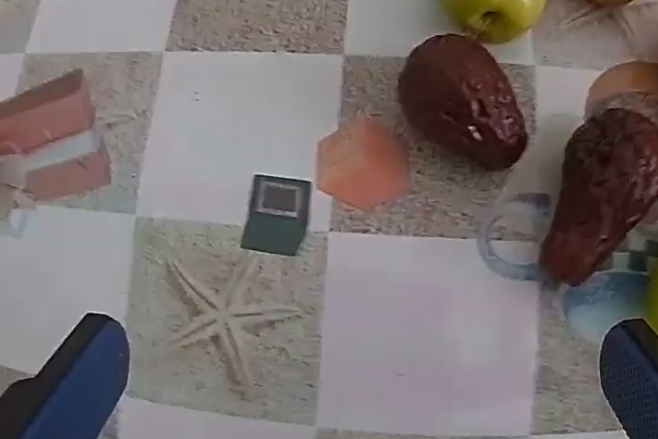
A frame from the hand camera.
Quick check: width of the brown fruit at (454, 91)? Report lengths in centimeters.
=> about 4.1 cm
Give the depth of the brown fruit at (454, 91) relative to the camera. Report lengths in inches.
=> about 6.4 in
